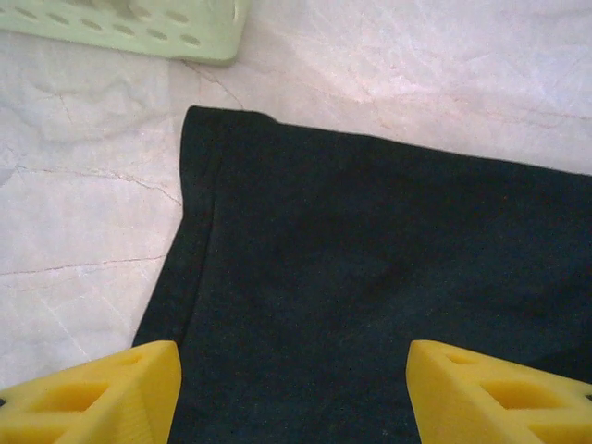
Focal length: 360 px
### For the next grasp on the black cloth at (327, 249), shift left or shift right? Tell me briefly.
Easy: right.

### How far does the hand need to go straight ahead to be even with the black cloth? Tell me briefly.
About 73 millimeters.

